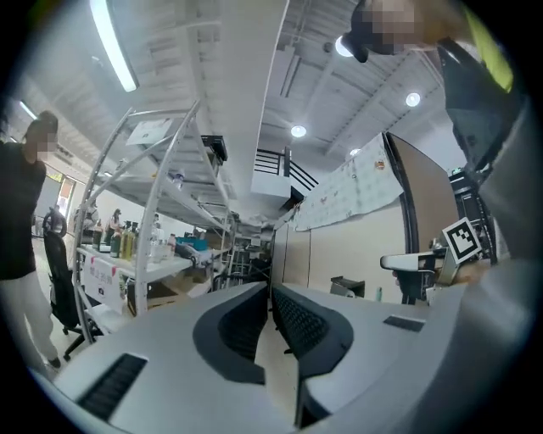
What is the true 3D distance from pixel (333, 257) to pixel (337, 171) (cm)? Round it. 65 cm
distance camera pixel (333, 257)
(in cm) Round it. 85 cm
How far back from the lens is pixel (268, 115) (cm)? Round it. 383 cm
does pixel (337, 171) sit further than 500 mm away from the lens yes
